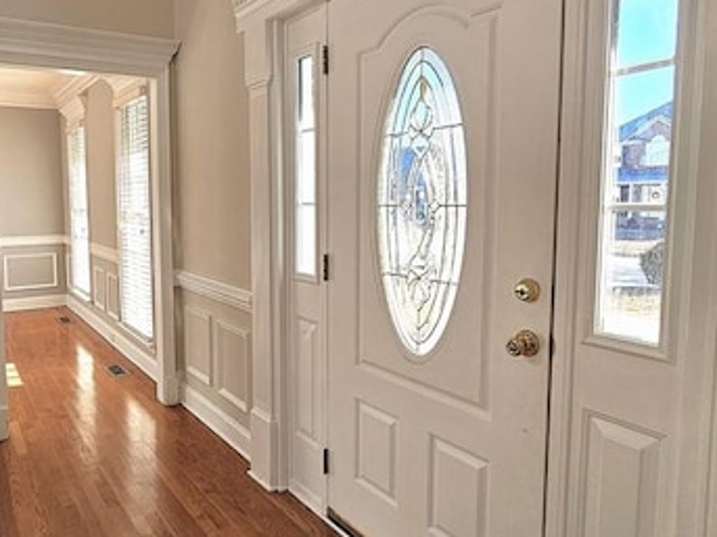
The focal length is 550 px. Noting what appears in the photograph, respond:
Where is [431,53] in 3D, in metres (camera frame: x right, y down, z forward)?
(0.20, -0.65, 1.68)

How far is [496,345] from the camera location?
1.64 metres

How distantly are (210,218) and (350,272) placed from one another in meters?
1.18

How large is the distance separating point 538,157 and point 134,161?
132 inches

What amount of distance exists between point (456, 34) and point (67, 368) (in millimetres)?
3746

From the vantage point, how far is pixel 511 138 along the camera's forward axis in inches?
59.4

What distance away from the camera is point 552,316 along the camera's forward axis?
149 cm

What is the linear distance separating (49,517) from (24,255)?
4.54 m

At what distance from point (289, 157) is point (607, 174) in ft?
4.23

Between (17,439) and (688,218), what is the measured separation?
313 cm

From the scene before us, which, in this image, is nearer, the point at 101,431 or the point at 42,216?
the point at 101,431

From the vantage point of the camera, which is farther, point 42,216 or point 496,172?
point 42,216

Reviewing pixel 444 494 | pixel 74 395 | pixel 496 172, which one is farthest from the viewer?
pixel 74 395

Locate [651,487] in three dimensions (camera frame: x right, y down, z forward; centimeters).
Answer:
(62, 47, 138)

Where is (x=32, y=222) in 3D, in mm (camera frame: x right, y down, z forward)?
(-3799, -538, 5764)

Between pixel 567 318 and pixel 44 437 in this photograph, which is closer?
pixel 567 318

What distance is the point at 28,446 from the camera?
2.71 meters

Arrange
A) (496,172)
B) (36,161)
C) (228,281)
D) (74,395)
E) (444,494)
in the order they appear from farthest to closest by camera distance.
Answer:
(36,161) → (74,395) → (228,281) → (444,494) → (496,172)

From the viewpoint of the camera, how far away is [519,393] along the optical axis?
1594 mm

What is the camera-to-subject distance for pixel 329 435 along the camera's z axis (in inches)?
90.2

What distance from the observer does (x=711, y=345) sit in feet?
3.91

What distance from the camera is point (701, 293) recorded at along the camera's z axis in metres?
1.19

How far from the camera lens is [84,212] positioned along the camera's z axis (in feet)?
17.5
